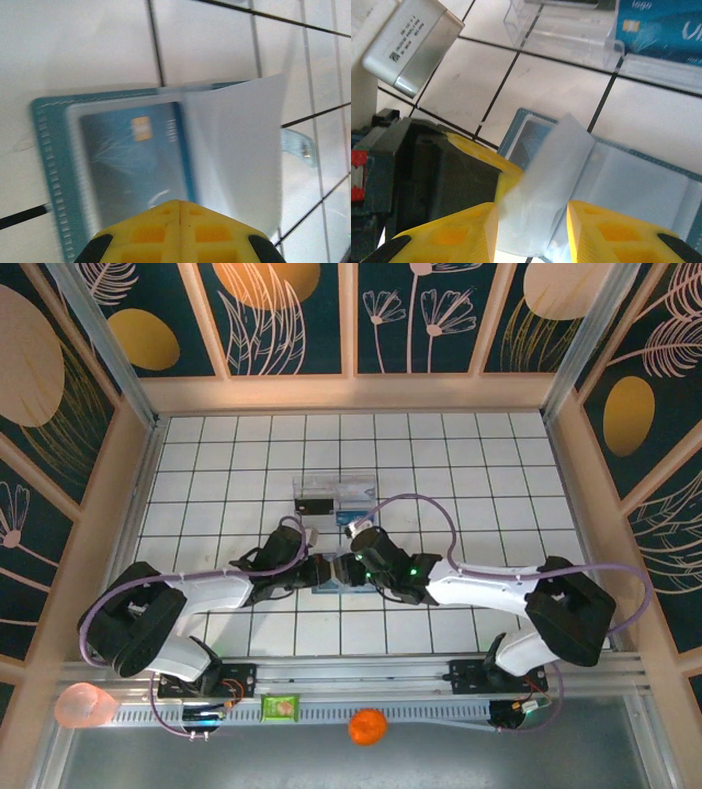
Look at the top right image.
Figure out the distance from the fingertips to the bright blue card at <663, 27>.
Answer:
0.151 m
